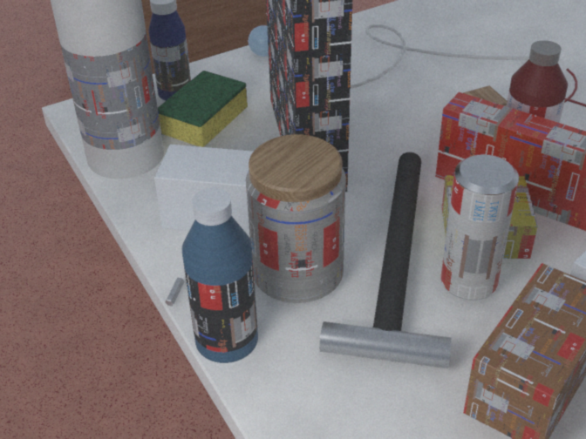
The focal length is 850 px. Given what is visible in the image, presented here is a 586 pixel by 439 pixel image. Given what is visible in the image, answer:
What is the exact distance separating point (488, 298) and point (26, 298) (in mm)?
1396

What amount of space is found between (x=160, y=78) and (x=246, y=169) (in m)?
0.26

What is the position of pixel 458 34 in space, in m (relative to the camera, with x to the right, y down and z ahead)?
(0.225, -0.252, 1.163)

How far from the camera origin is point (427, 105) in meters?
1.03

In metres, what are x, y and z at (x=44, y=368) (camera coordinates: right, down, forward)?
(-0.525, 0.313, 1.783)

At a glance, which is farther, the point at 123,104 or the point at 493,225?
the point at 123,104

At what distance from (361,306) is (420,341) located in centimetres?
8.4

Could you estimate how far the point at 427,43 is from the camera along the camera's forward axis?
114.5cm

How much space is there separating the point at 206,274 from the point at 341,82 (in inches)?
10.19

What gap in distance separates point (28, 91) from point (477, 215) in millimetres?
2150

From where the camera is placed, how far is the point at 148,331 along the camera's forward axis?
6.085ft

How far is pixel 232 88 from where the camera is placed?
1008 millimetres

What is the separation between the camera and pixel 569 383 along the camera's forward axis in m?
0.65

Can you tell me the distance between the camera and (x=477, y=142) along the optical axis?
2.856ft

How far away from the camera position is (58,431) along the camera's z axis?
1663mm

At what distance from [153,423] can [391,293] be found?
1034 millimetres

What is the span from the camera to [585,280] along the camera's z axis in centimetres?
71.6

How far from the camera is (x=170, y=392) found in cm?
172.9

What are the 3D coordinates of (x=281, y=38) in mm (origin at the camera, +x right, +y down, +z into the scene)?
(-12, -185, 870)

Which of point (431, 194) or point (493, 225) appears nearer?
point (493, 225)
